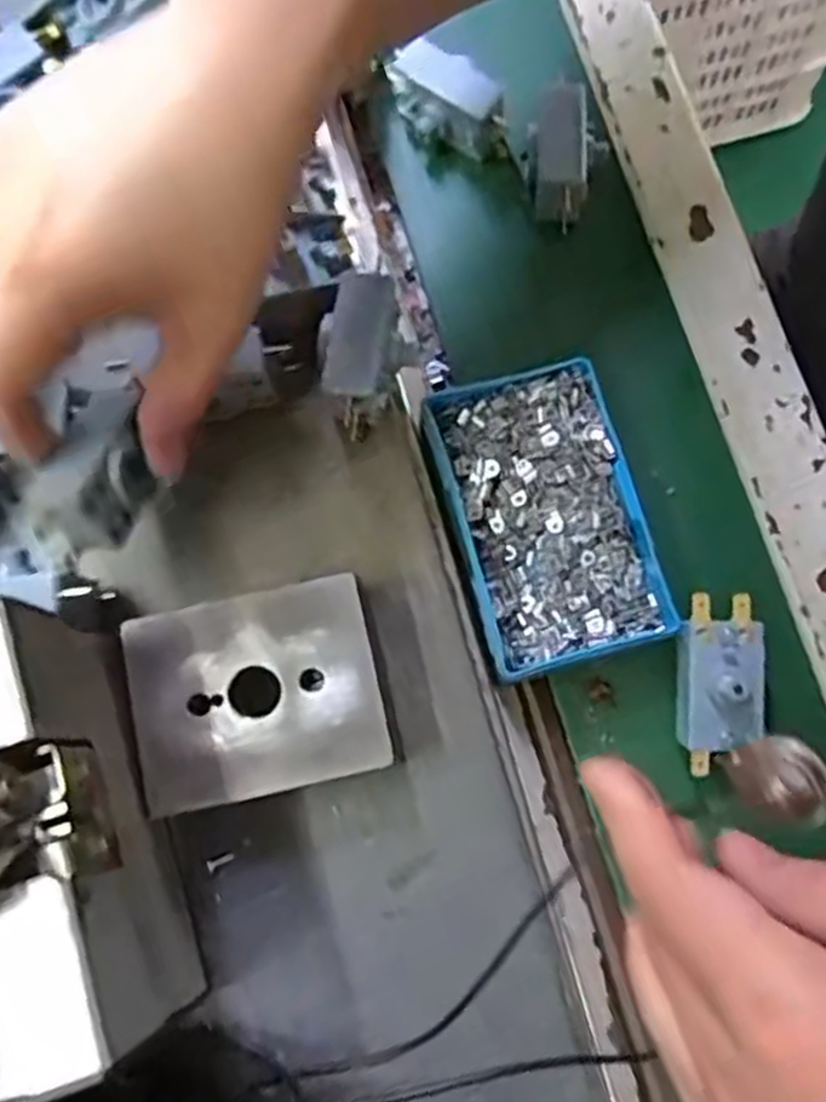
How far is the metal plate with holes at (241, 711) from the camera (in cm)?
29.2
